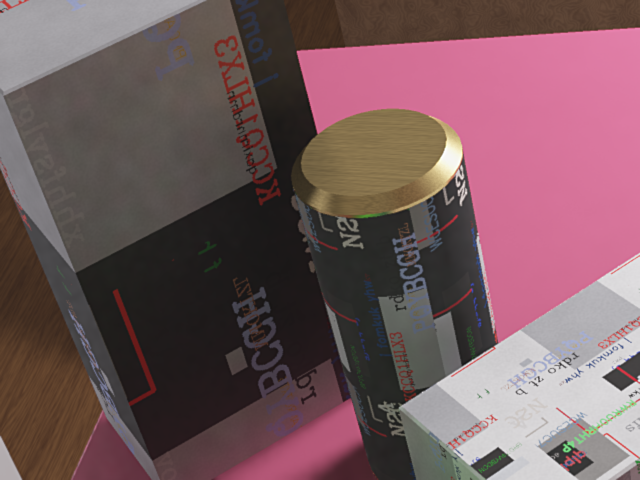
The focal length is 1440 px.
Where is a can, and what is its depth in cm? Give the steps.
Position in the image: (394, 264)
Edge pixels: (327, 313), (484, 269)
Size in the image = sqrt((484 - 327)**2 + (313 - 269)**2) = 163 px
Real size ~ 5.2 cm
Depth = focal length * real size / size in the image = 1440 * 5.2 / 163 = 45.9 cm
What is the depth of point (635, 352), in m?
0.424
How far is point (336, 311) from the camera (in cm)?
45.5
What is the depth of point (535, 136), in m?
0.658
